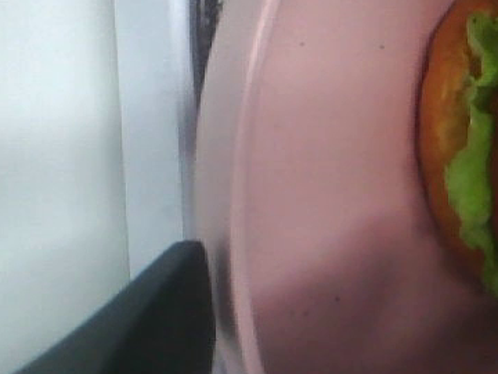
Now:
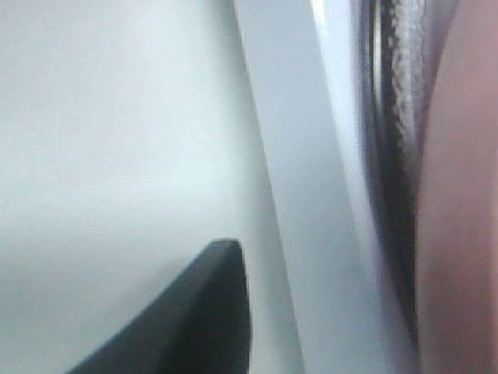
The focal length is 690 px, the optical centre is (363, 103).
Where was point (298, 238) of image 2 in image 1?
[129, 68]
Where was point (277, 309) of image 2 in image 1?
[113, 135]
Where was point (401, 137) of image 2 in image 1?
out of view
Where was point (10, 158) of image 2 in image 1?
out of view
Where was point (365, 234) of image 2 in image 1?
[177, 65]
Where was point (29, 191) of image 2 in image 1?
out of view
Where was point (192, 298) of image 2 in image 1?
on the gripper
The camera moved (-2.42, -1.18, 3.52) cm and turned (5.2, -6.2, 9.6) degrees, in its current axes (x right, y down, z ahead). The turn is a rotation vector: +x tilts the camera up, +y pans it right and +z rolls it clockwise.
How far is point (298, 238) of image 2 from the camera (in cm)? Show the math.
Match in image 1: (129, 68)
Lens distortion: small
Corrected for the turn = (129, 68) rotated by (-5.2, 6.2, -9.6) degrees = (212, 163)
Disparity in x = 212 − 298 = -86 px
Pixels from centre = 212 − 363 = -151 px
Depth = (focal length × move right − pixels from centre × move ahead) ÷ disparity = (690 × (-2.42) − (-151) × 3.52) ÷ (-86) = (-1669.8 − (-531.52)) ÷ (-86) = -1138.28 ÷ (-86) = 13.2 cm
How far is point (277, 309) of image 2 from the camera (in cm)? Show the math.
Match in image 1: (113, 135)
Lens distortion: small
Corrected for the turn = (113, 135) rotated by (-5.2, 6.2, -9.6) degrees = (206, 230)
Disparity in y = 230 − 309 = -79 px
Pixels from centre = 230 − 103 = 127 px
Depth = (focal length × move down − pixels from centre × move ahead) ÷ disparity = (690 × (-1.18) − 127 × 3.52) ÷ (-79) = (-814.2 − 447.04) ÷ (-79) = -1261.24 ÷ (-79) = 16.0 cm
